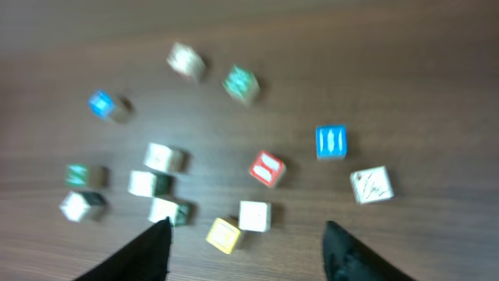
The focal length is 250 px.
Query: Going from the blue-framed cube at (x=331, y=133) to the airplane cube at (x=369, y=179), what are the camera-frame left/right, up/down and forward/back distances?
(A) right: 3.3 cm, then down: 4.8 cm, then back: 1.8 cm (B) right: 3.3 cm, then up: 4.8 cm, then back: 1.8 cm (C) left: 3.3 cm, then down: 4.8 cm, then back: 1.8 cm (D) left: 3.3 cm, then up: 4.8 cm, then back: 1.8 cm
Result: (A) right: 3.3 cm, then down: 4.8 cm, then back: 1.8 cm
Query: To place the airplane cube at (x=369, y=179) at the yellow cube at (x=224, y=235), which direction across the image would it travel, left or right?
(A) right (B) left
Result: (B) left
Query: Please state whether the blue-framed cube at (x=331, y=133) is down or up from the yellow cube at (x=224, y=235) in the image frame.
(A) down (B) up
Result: (B) up
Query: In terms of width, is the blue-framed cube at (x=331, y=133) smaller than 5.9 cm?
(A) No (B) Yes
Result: (B) Yes
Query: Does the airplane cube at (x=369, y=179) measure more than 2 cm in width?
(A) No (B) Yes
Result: (B) Yes
